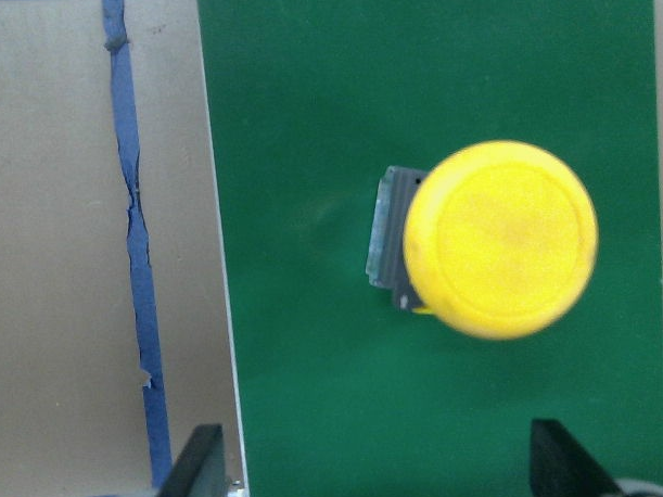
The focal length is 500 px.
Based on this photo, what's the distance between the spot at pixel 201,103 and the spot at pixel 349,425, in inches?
6.0 in
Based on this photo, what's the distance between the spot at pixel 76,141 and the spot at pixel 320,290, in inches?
5.5 in
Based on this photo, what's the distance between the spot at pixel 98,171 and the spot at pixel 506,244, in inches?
7.2 in
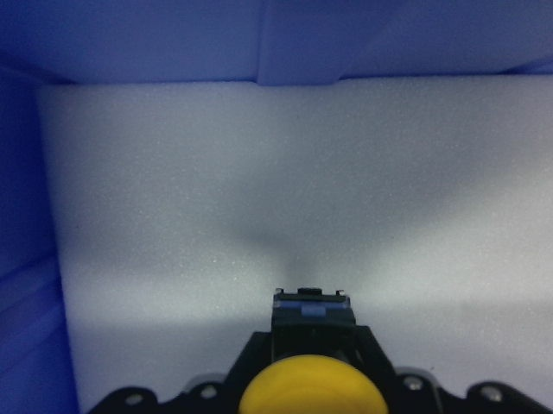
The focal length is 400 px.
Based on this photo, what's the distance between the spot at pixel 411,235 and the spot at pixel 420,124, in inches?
2.2 in
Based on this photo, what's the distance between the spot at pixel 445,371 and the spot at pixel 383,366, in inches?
4.6 in
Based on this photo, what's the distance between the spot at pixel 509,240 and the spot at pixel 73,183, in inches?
8.8 in
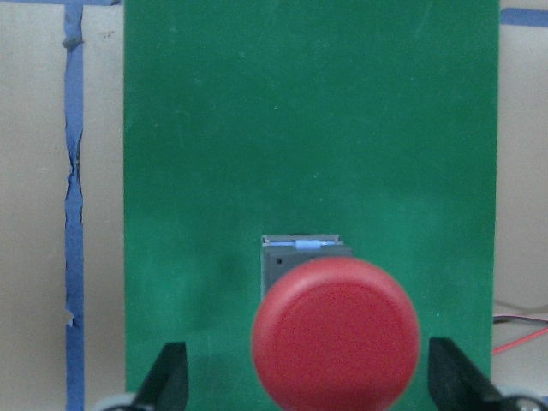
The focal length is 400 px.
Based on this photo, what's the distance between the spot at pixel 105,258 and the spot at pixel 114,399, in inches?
3.2 in
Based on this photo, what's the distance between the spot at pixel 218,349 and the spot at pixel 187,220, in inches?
2.1 in
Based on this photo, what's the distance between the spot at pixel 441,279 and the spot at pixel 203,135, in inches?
4.4 in
